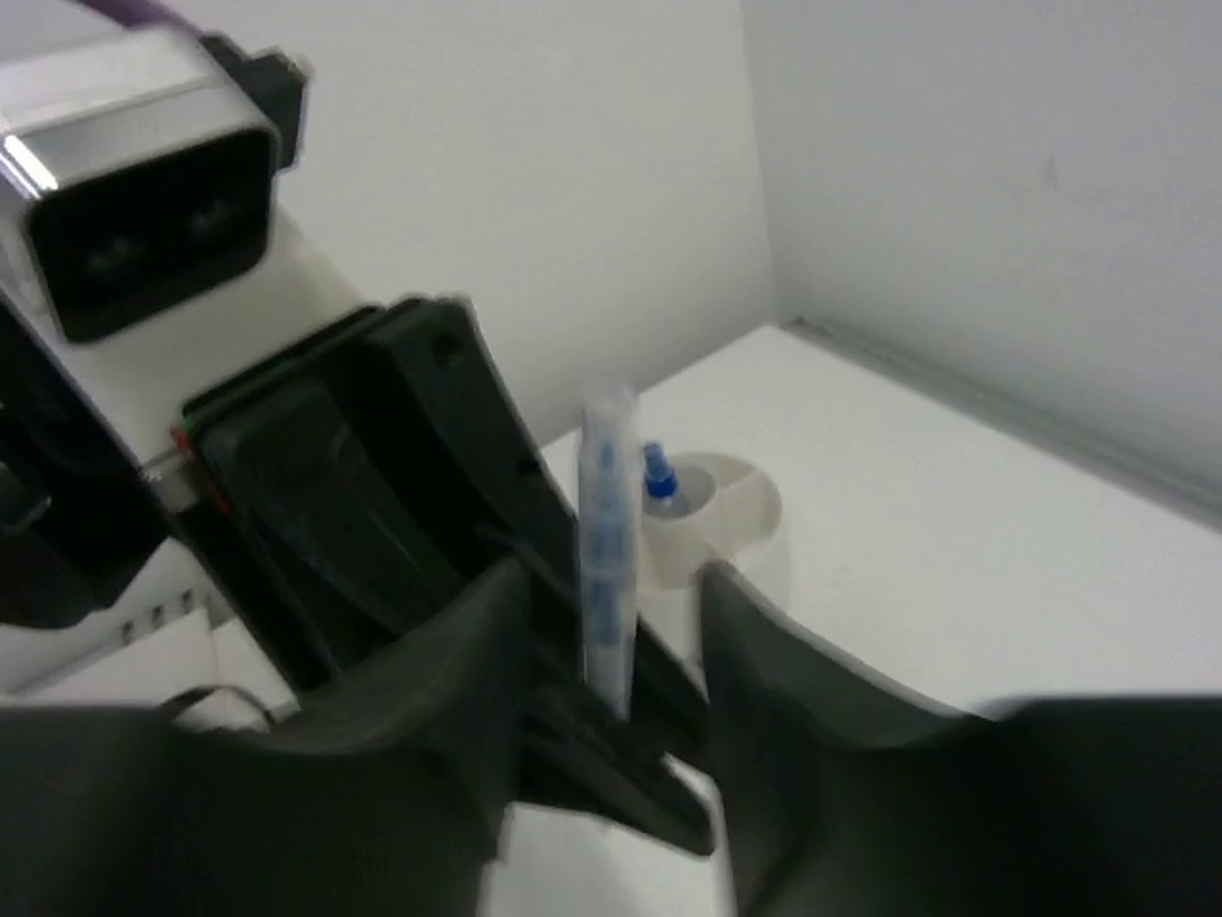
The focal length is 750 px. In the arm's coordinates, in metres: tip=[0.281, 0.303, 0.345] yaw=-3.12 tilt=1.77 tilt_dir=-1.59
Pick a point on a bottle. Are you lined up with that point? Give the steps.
Bottle: pixel (659, 472)
Where the gripper would land if lowered straight down: (629, 640)
Gap right in the image ≈ -0.014 m (as if seen from straight overhead; perspective puts the point's pixel right of the landing spot)
Gap up in the image ≈ 0.307 m
Image right, in the arm's axes = (cos(yaw), sin(yaw)) = (cos(-3.12), sin(-3.12)) = (-1.000, -0.022)
Image up, in the arm's axes = (-sin(yaw), cos(yaw)) = (0.022, -1.000)
Move = gap right * image right + gap up * image up = -0.014 * (-1.000, -0.022) + 0.307 * (0.022, -1.000) = (0.021, -0.307) m
New position = tip + move = (0.281, 0.303) + (0.021, -0.307) = (0.302, -0.004) m
Length of the move = sqrt(0.021^2 + (-0.307)^2) = 0.308 m
Lined up (within 0.02 m)? 0.308 >= 0.02, so no
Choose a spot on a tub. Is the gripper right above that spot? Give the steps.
Tub: pixel (741, 512)
Where the gripper would land if lowered straight down: (629, 640)
Gap right in the image ≈ 0.037 m
Gap up in the image ≈ 0.313 m
Image right, in the arm's axes = (cos(yaw), sin(yaw)) = (cos(-3.12), sin(-3.12)) = (-1.000, -0.022)
Image up, in the arm's axes = (-sin(yaw), cos(yaw)) = (0.022, -1.000)
Move = gap right * image right + gap up * image up = 0.037 * (-1.000, -0.022) + 0.313 * (0.022, -1.000) = (-0.030, -0.314) m
New position = tip + move = (0.281, 0.303) + (-0.030, -0.314) = (0.251, -0.011) m
Length of the move = sqrt((-0.030)^2 + (-0.314)^2) = 0.315 m
Lined up (within 0.02 m)? 0.315 >= 0.02, so no
